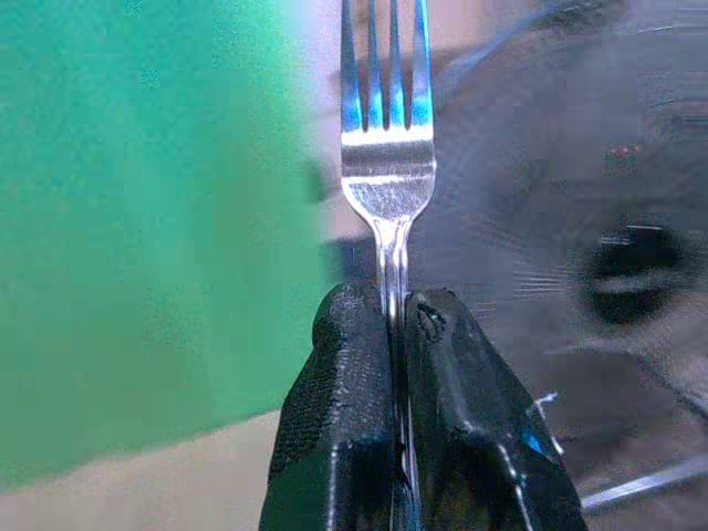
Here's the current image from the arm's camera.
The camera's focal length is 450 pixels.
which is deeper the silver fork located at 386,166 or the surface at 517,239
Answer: the surface at 517,239
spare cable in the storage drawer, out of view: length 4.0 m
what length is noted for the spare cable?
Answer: 4.0 m
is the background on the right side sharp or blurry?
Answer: blurry
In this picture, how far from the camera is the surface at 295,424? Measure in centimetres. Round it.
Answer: 6 cm
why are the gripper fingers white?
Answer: they're not, they're black
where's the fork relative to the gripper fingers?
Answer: held between them
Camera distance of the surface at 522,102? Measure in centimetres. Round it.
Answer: 32 cm
